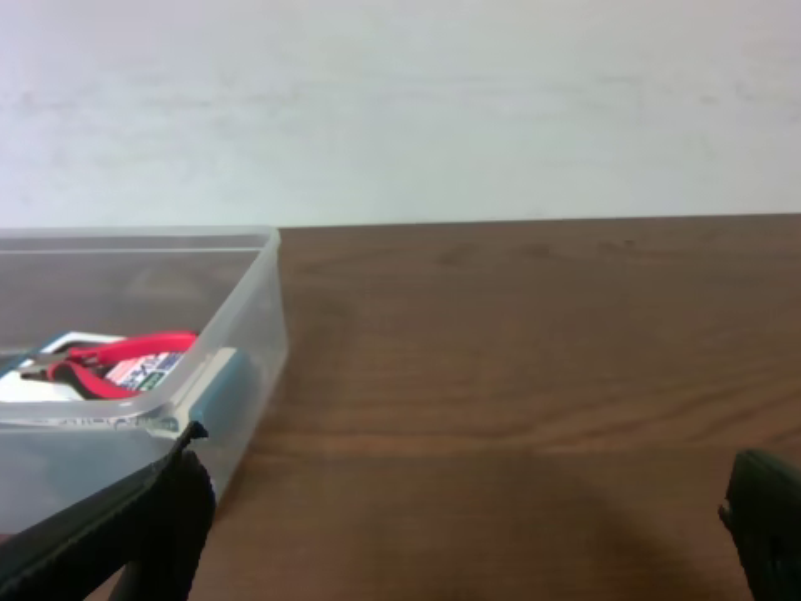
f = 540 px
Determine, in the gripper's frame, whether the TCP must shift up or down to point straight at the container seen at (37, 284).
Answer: down
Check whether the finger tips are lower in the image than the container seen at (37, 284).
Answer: yes
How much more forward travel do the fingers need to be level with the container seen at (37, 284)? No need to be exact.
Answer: ~30 cm
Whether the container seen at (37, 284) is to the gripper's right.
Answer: no
